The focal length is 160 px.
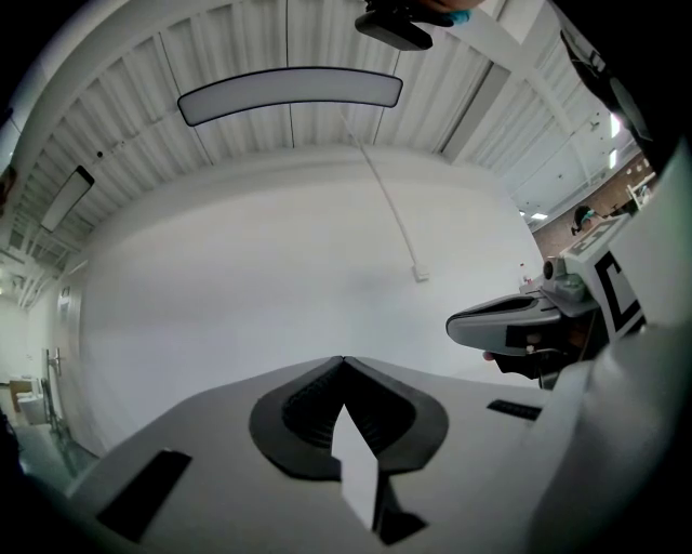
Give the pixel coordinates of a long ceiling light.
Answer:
[289,93]

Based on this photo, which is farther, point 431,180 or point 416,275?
point 431,180

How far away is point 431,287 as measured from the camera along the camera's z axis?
2.574ft

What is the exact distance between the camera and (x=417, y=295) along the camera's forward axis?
75.9 centimetres

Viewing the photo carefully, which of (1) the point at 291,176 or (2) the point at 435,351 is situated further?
(1) the point at 291,176

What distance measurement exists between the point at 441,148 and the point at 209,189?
203.3 cm

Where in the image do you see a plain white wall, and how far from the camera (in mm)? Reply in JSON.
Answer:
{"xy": [270, 271], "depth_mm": 708}

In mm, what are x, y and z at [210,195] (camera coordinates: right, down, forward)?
(-870, -533, 811)

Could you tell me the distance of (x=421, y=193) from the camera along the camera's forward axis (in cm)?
100.2

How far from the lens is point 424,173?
1089mm

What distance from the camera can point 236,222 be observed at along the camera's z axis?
768mm

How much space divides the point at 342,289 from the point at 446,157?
170.8 centimetres

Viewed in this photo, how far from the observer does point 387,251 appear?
2.674 feet

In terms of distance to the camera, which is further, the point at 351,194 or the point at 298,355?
the point at 351,194

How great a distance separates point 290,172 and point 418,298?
3.525 feet

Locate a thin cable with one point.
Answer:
(388,206)

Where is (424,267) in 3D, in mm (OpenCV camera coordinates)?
(414, -52, 804)

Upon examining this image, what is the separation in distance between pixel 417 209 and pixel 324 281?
2.456 feet

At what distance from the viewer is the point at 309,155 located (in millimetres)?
1004

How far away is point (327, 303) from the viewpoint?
692 mm
